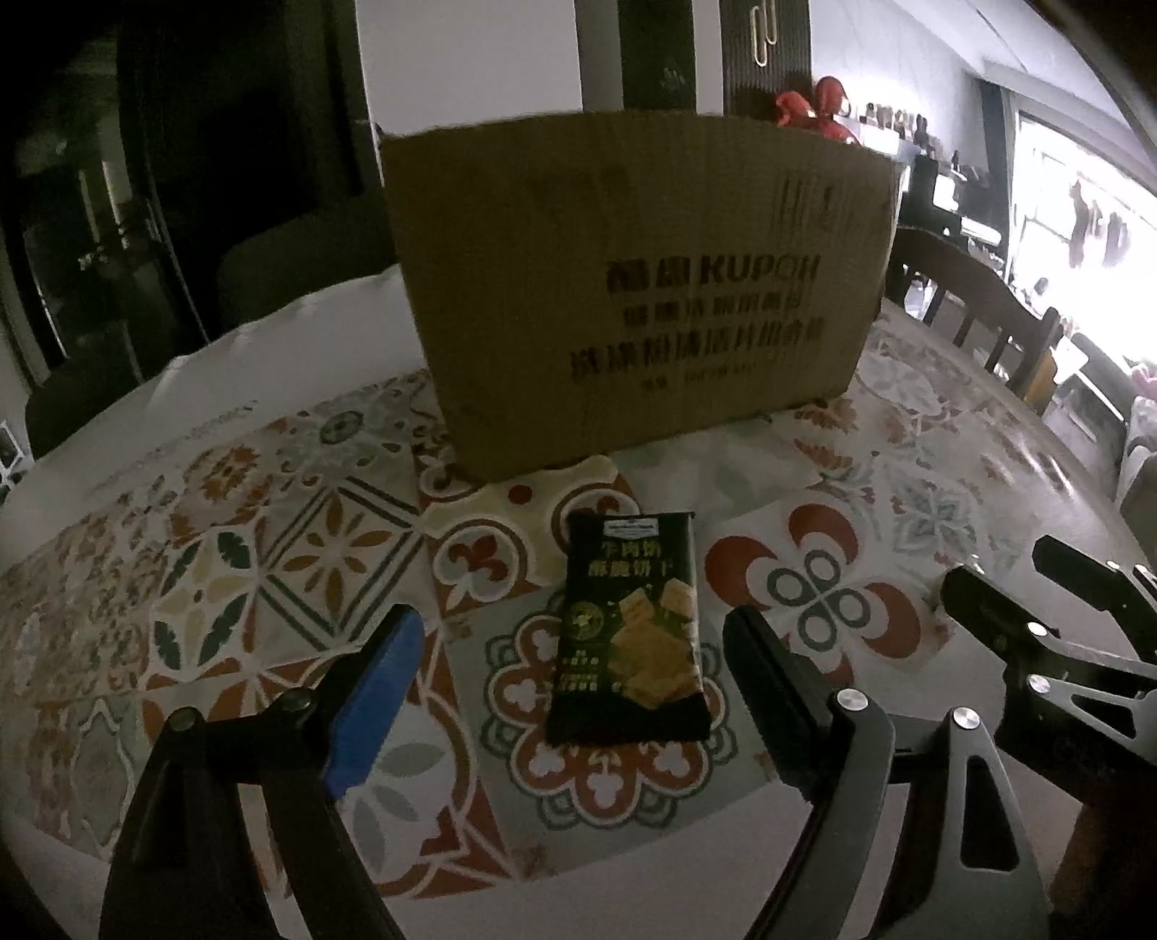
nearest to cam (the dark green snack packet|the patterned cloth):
dark green snack packet
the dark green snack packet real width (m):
0.044
